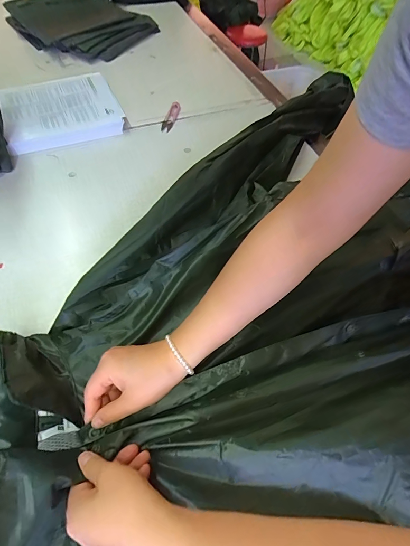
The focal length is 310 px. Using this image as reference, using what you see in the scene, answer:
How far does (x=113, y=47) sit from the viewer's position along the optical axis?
842 mm

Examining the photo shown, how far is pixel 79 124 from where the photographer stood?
24.01 inches

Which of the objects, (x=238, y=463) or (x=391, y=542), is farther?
(x=238, y=463)

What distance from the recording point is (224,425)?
333mm

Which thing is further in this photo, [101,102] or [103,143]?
[101,102]

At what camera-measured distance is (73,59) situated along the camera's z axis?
2.647 ft

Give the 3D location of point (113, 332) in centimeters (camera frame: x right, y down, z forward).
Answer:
(-11.2, 7.4, 37.8)

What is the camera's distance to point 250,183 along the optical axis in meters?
0.49

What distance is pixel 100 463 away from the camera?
28.3cm

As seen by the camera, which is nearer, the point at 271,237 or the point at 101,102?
the point at 271,237

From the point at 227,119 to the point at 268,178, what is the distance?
0.753ft

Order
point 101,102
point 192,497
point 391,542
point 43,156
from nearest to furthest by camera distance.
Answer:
point 391,542 → point 192,497 → point 43,156 → point 101,102

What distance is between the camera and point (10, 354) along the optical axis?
32.6 centimetres

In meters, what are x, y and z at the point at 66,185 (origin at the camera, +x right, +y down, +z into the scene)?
(-0.246, -0.156, 0.548)

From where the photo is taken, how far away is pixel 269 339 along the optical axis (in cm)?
38.1

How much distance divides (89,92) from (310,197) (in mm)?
605

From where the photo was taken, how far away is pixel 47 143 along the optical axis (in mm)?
600

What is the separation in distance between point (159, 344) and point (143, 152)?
419 mm

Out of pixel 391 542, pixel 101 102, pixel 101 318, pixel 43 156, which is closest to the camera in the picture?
pixel 391 542

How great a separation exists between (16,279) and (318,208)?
41.7 centimetres

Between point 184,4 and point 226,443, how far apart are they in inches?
60.01

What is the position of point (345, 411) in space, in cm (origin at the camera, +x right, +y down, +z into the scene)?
(15.2, 15.0, 33.3)

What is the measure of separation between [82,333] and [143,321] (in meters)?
0.07
